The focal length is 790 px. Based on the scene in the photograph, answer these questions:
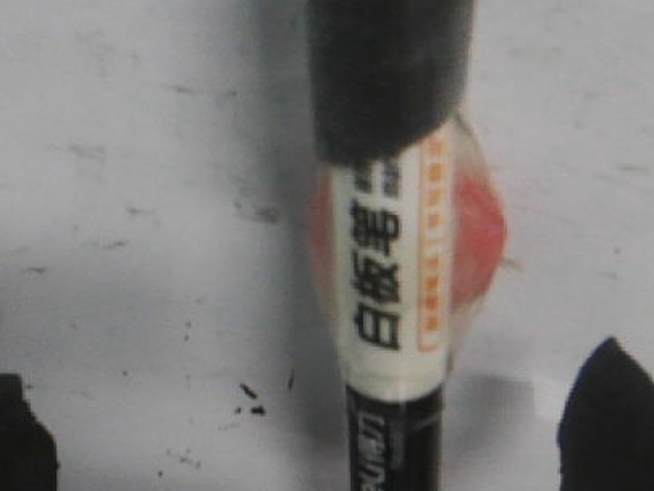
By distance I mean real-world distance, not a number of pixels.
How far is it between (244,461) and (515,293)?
0.063 m

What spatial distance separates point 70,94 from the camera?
12.2 cm

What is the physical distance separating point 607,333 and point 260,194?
0.063 m

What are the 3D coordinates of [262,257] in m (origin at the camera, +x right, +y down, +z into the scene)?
(-0.011, 0.002, 0.133)

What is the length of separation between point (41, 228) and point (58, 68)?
2.8 centimetres

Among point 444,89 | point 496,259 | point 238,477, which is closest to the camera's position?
point 444,89

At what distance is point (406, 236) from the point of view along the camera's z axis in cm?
9.9

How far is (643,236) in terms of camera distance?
12.7 centimetres

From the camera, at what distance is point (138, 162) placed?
0.127 m

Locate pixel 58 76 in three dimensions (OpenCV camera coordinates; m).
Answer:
(-0.041, -0.026, 0.121)

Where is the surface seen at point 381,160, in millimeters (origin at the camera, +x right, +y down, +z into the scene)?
(6, -10, 94)

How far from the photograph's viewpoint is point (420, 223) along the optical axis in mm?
99

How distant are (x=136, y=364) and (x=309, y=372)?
3.2 cm

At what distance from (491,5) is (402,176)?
0.034 m

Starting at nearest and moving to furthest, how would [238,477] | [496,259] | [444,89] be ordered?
1. [444,89]
2. [496,259]
3. [238,477]

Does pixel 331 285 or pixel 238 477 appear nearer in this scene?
pixel 331 285

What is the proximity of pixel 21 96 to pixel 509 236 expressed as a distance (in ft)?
0.263

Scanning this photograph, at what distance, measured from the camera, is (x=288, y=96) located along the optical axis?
4.74 inches

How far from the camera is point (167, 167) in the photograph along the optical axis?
0.416 feet

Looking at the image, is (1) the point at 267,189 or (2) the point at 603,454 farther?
(1) the point at 267,189

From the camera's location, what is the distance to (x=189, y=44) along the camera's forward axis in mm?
117

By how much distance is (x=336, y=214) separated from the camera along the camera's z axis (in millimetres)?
101
